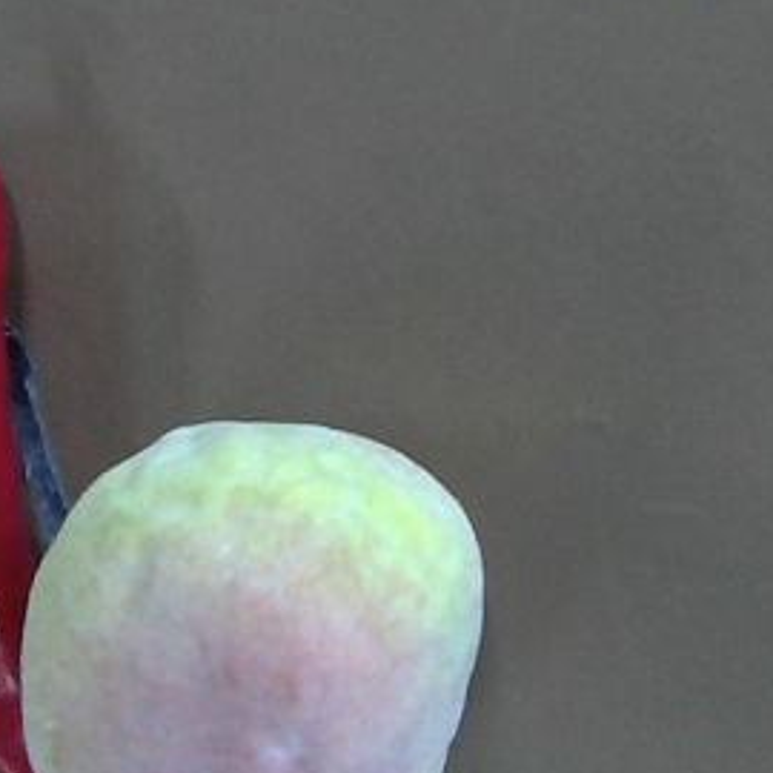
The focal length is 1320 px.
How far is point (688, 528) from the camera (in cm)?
23.6
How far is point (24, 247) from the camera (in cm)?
26.7
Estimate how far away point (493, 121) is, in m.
0.24
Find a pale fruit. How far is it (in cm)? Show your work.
Position in the image: (256, 625)
Edge pixels: (24, 654), (473, 654)
Apparent size = 473 - 24 = 449 px
True size: about 7.1 cm
Depth = focal length * true size / apparent size = 1320 * 7.1 / 449 = 20.9 cm
